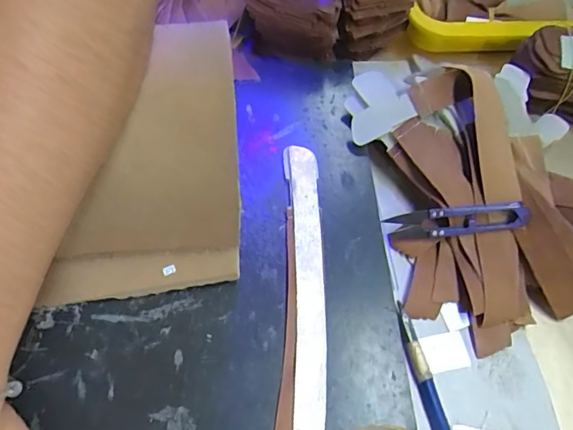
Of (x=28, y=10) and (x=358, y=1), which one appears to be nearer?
(x=28, y=10)

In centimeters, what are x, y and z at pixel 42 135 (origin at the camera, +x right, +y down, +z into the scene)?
(-8.2, -2.7, 15.6)

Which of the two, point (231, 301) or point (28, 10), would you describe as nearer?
point (28, 10)

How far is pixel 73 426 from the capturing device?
9.89 inches

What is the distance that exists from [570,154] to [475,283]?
0.582 feet

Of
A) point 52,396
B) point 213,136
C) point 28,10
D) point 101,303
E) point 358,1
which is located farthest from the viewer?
point 358,1

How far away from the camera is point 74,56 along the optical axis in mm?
157

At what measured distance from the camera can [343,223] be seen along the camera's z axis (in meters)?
0.334

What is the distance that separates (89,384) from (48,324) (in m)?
0.046

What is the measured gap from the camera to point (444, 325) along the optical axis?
1.041 ft

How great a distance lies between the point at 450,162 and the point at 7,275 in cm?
29.6

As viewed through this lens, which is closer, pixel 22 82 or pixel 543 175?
pixel 22 82

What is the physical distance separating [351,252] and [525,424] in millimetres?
153

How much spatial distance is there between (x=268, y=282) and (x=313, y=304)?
0.033 metres

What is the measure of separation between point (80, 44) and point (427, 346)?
0.880 feet

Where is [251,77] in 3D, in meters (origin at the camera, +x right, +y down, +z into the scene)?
(-0.030, -0.118, 0.393)

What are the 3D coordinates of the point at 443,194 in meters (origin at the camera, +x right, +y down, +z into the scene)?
(0.117, -0.015, 0.339)

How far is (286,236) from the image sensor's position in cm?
32.0

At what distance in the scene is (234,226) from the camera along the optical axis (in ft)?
0.895

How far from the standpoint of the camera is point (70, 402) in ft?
0.847

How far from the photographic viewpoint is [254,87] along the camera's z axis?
1.271ft

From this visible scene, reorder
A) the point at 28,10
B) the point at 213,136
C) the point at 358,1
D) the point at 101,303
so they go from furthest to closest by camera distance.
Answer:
the point at 358,1, the point at 101,303, the point at 213,136, the point at 28,10

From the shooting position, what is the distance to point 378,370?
280mm
